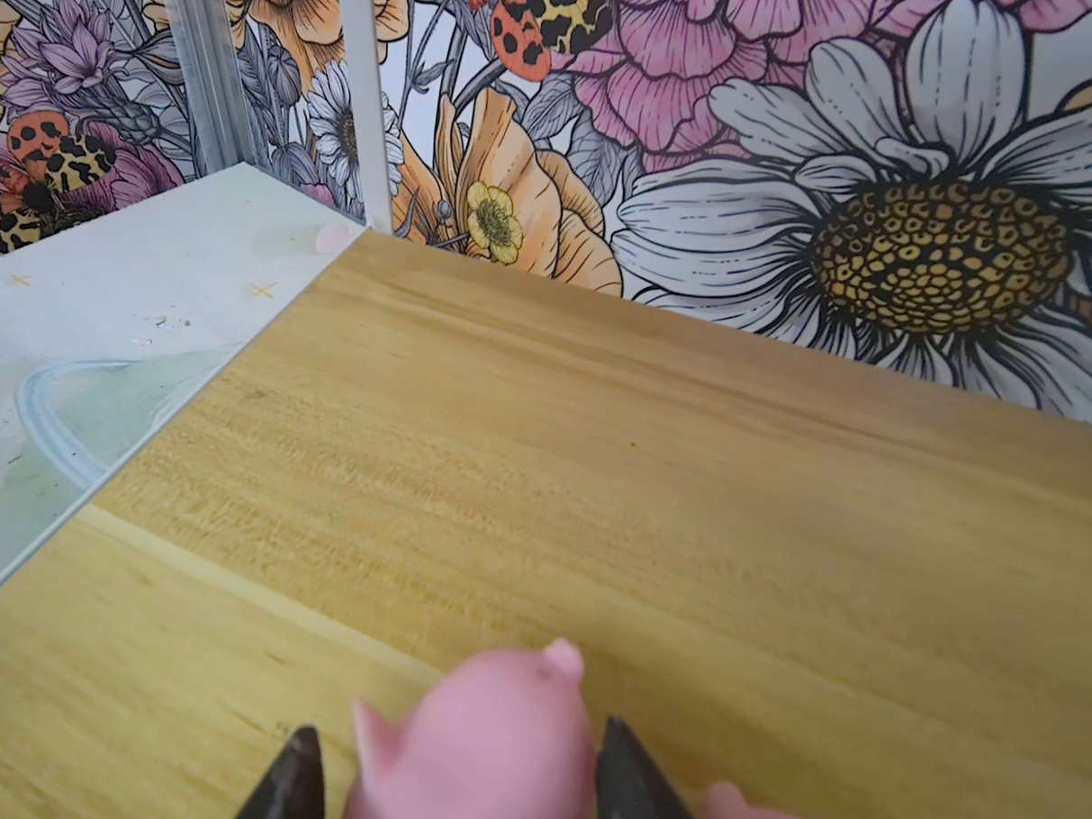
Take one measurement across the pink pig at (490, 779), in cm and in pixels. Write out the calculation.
True size ≈ 3.3 cm
Edge pixels: (357, 779), (593, 779)
Apparent size = 593 − 357 = 236 px
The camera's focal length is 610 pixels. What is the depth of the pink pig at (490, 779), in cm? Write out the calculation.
Depth = focal length × true size / apparent size = 610 × 3.3 / 236 = 8.5 cm
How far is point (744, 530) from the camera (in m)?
0.147
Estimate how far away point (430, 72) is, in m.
0.463
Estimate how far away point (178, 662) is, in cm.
12.2
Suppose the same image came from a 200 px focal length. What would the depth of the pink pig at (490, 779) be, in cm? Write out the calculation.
Depth = focal length × true size / apparent size = 200 × 3.3 / 236 = 2.8 cm
